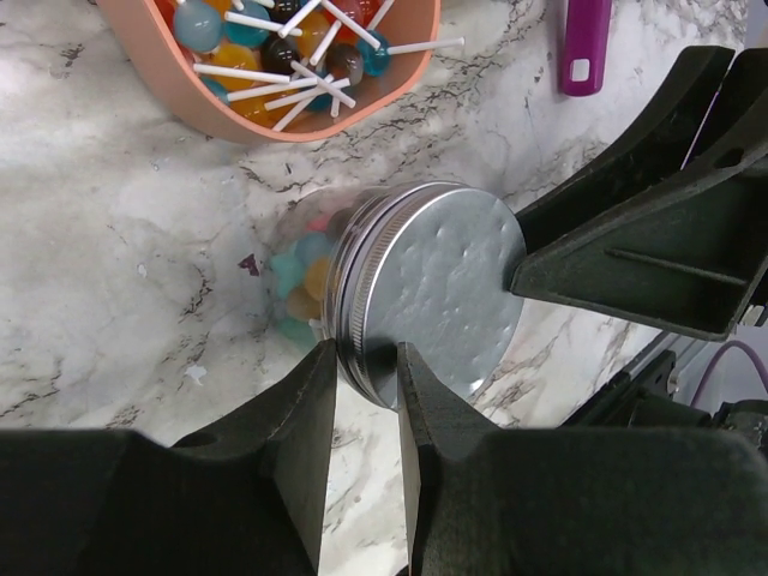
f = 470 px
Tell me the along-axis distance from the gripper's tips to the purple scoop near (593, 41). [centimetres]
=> 20.4 centimetres
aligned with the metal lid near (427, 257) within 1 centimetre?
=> no
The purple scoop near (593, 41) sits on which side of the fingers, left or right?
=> right
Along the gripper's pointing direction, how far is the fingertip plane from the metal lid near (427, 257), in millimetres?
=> 22 millimetres
